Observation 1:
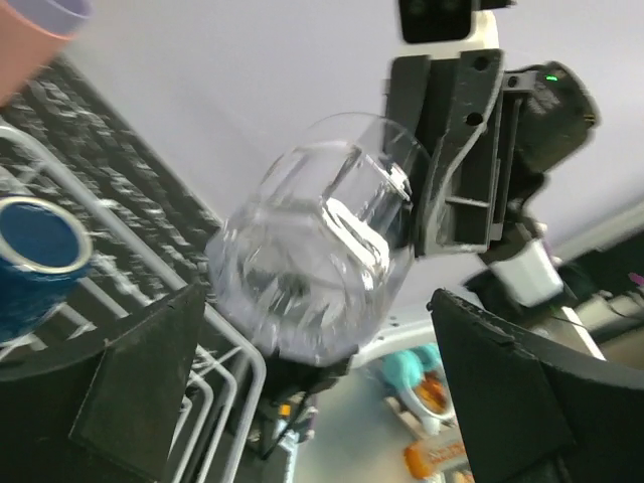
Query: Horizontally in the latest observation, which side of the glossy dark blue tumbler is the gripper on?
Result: right
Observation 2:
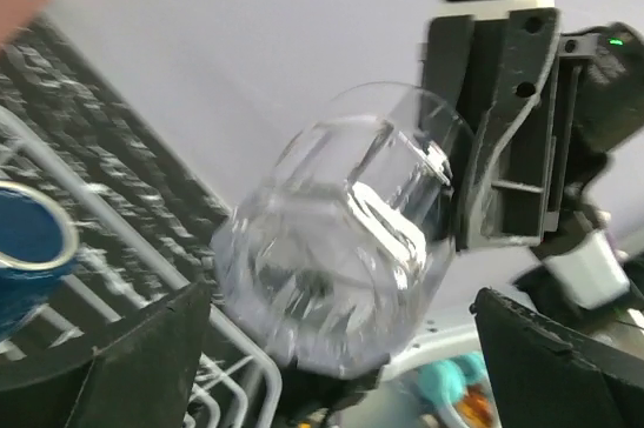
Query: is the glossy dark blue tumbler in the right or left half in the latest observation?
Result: left
